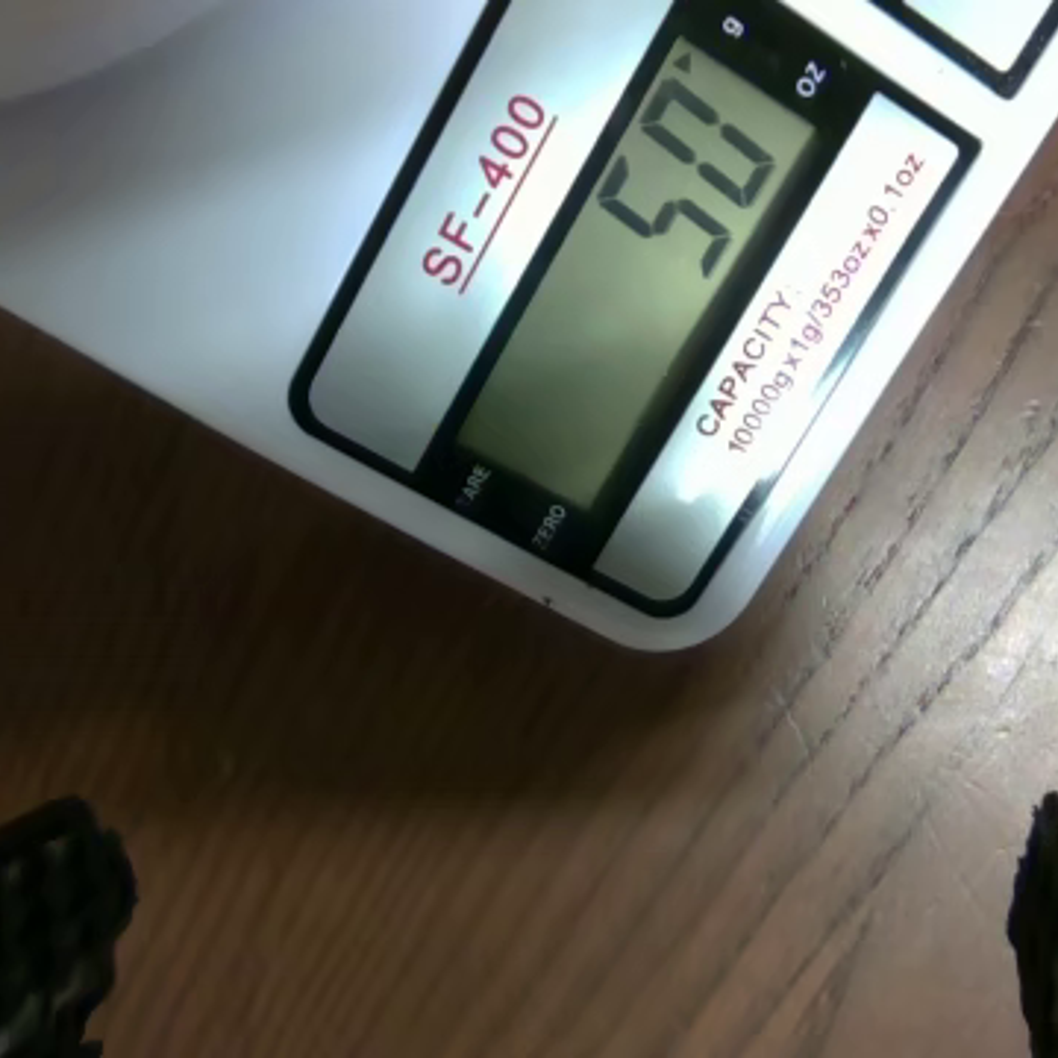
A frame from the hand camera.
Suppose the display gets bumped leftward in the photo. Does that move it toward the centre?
yes
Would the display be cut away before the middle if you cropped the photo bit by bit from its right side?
yes
